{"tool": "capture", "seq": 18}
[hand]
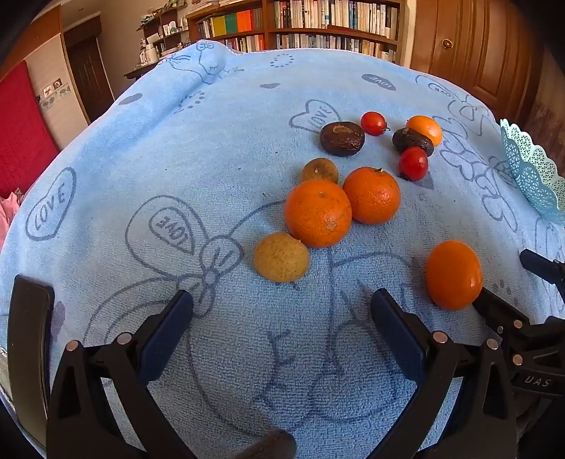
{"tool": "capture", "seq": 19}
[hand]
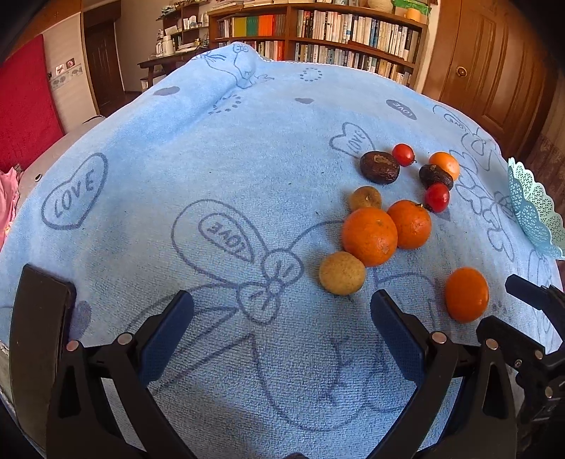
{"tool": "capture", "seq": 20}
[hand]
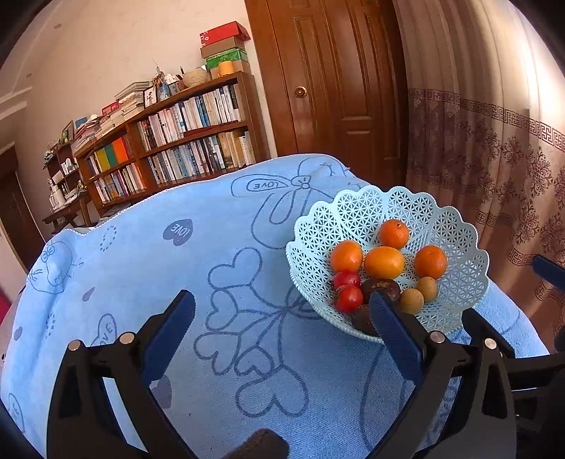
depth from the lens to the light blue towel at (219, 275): 260 millimeters.
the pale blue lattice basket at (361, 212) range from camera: 274 millimeters.
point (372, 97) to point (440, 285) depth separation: 811 millimeters.
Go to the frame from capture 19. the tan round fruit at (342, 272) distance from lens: 113 millimeters.
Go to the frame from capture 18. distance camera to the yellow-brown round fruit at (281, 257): 101 millimeters.
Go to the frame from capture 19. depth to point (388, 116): 291 millimeters.
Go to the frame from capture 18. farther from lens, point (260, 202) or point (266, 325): Point (260, 202).
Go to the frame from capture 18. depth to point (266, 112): 220 millimeters.
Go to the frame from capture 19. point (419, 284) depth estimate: 129 millimeters.
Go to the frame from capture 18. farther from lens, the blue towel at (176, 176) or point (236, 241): The blue towel at (176, 176).
